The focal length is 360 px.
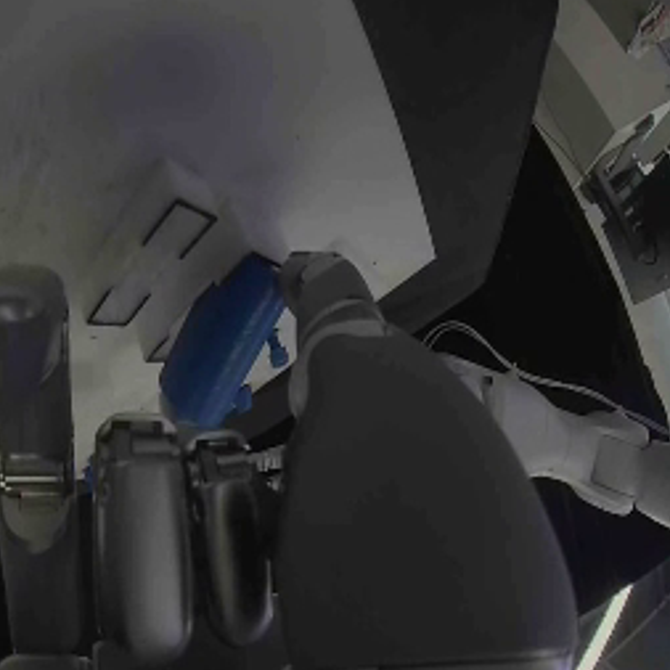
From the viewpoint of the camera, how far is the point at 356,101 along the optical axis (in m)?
0.12

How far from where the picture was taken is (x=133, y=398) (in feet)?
0.71

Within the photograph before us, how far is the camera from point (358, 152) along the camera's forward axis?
0.478 feet

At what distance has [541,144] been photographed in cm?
117.5

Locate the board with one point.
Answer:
[48, 22]

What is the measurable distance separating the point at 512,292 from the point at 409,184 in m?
1.14

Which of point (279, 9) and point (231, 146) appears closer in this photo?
point (279, 9)

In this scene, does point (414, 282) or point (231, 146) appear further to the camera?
point (414, 282)

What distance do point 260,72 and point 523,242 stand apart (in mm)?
1295

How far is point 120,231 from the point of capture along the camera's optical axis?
10.1 centimetres

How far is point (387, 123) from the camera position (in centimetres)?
13.9

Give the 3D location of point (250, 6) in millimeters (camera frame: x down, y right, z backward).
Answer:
(-65, -18, -73)

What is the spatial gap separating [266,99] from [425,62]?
0.210 ft

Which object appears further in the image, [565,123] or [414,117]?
[565,123]

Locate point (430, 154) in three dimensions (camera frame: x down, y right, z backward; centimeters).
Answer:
(-7.5, 5.1, -17.8)

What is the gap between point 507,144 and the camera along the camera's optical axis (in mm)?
220

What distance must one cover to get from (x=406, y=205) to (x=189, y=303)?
0.448 ft

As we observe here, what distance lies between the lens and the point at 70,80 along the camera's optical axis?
0.06 m
